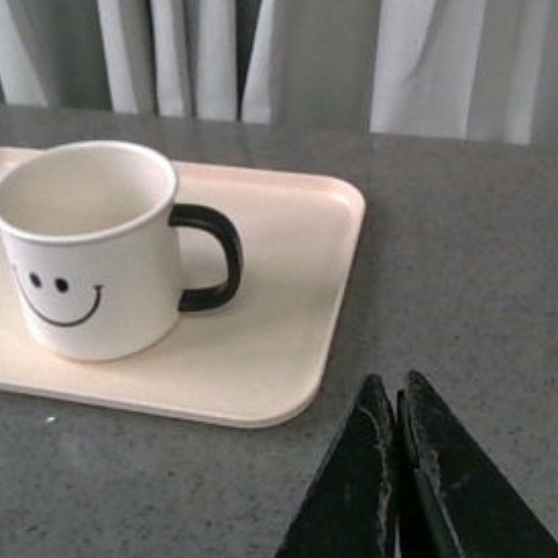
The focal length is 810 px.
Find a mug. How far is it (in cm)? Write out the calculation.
Pixel: (86, 214)
Edges: (86, 143), (154, 342)
Size in the image = sqrt((154 - 86)^2 + (342 - 143)^2) = 210 px
Actual size: about 11.6 cm
Depth = focal length * actual size / size in the image = 810 * 11.6 / 210 = 44.7 cm
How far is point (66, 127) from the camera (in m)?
0.672
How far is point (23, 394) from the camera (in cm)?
41.6
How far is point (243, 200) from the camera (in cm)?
57.2
